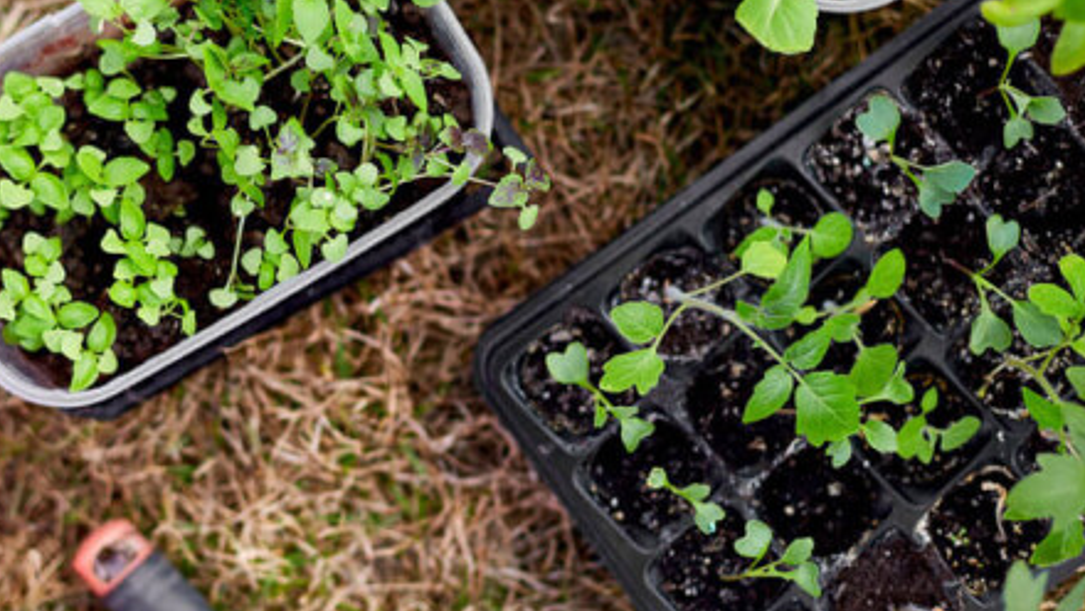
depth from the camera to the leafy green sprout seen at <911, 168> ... 67.7 centimeters
